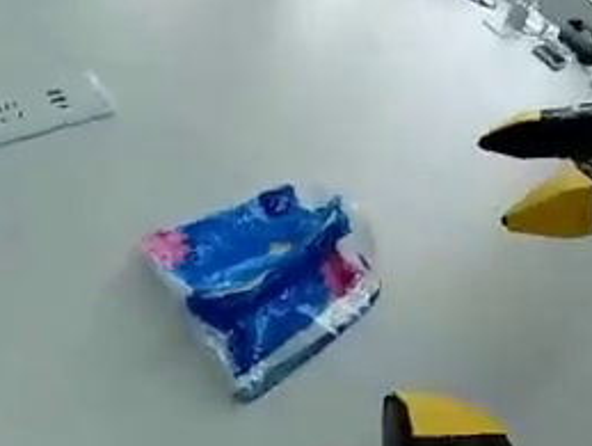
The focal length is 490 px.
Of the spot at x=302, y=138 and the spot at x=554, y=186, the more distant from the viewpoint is the spot at x=302, y=138.
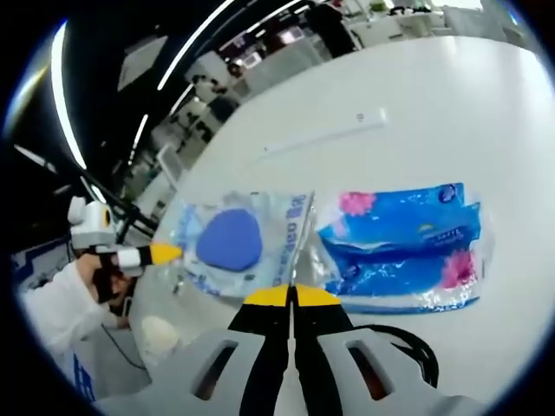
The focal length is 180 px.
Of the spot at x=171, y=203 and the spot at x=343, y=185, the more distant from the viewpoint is the spot at x=171, y=203.
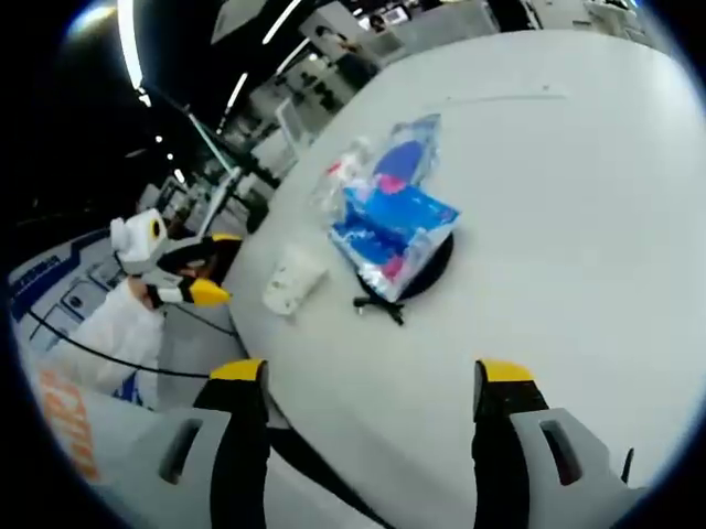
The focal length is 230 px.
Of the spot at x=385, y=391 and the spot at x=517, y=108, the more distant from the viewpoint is the spot at x=517, y=108.
